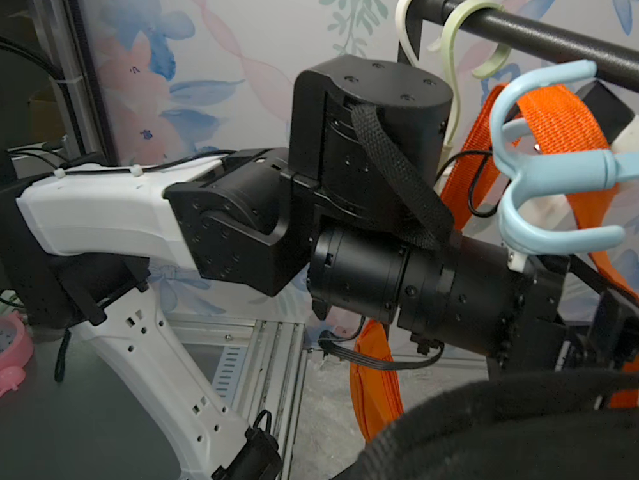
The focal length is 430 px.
nearer the camera? the spot at pixel (230, 233) or the spot at pixel (467, 301)
Answer: the spot at pixel (467, 301)
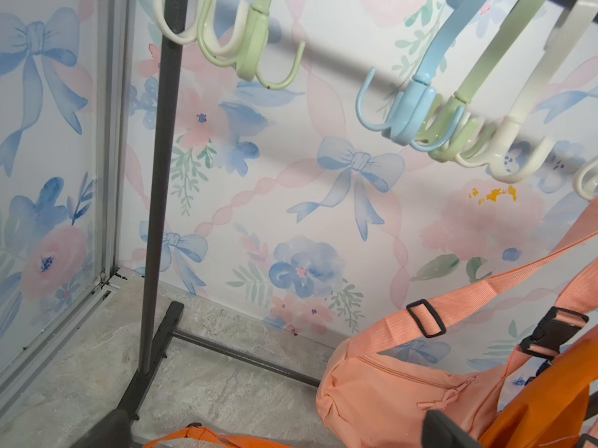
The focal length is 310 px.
nearer the camera? the spot at pixel (338, 39) or the spot at pixel (167, 70)
Answer: the spot at pixel (167, 70)
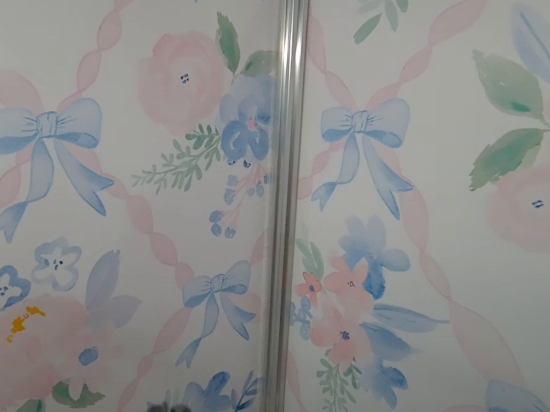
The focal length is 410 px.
nearer the camera? the spot at pixel (291, 403) or the spot at pixel (178, 97)
Answer: the spot at pixel (178, 97)
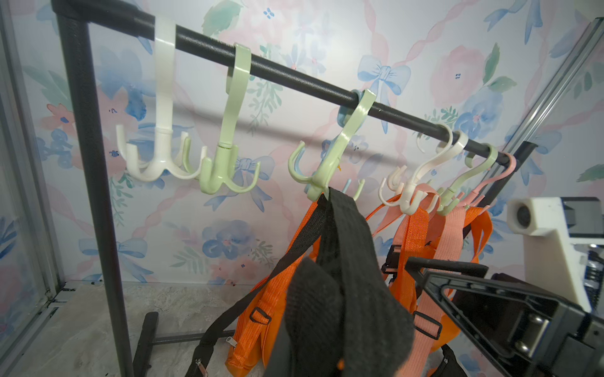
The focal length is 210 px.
nearer the camera? the spot at pixel (320, 82) or the spot at pixel (447, 233)
Answer: the spot at pixel (320, 82)
